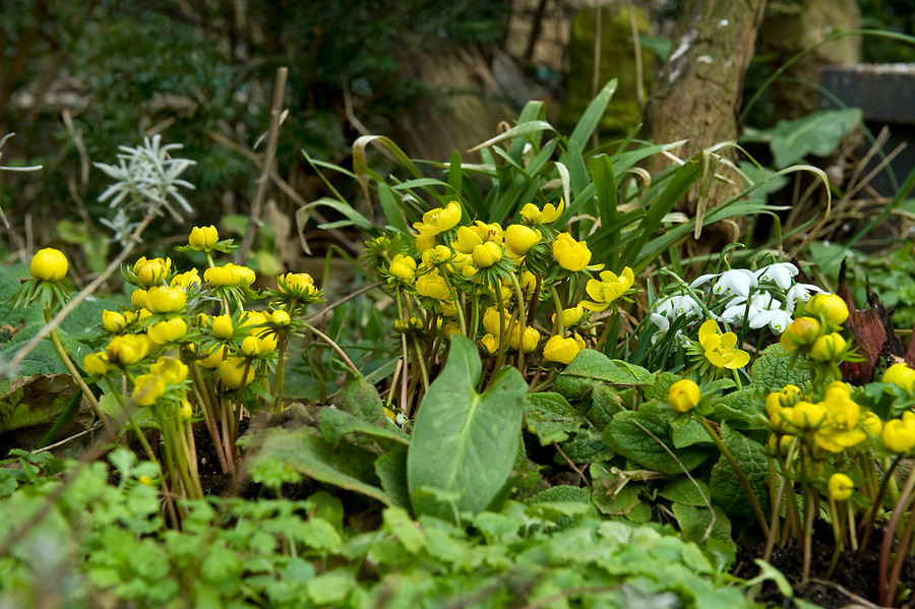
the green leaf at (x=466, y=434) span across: 68 millimetres
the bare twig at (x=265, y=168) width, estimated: 8 millimetres
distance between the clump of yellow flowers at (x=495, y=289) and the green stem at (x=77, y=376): 293 millimetres
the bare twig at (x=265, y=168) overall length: 194 millimetres
